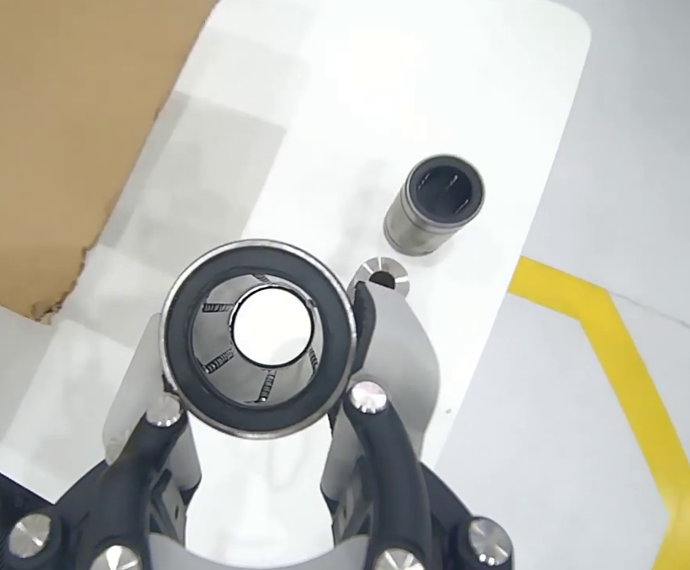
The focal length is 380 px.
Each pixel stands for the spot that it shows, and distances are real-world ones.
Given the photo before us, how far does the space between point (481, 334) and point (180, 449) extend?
27.7cm

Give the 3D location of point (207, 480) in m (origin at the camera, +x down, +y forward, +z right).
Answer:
(0.157, 0.275, -0.110)

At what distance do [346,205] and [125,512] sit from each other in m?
0.29

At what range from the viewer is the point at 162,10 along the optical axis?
17.4 cm

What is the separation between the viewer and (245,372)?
0.304ft

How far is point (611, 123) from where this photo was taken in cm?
112.2

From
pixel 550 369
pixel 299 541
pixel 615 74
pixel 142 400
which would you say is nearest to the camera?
pixel 142 400

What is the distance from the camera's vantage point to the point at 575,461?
0.89 metres

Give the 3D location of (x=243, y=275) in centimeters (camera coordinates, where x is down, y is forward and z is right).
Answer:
(-0.3, 9.5, -2.7)

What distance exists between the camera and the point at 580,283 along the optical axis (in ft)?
3.23

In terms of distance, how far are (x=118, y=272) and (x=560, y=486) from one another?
3.297 feet

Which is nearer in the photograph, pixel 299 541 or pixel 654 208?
pixel 299 541

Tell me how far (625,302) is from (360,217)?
3.050 ft

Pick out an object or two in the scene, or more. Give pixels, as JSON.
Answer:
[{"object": "small metal cylinder", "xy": [386, 279]}]

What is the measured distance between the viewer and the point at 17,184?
0.15 meters

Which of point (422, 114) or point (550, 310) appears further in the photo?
point (550, 310)

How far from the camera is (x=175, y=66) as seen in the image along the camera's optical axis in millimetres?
171

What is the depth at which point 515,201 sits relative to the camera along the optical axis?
34.0cm
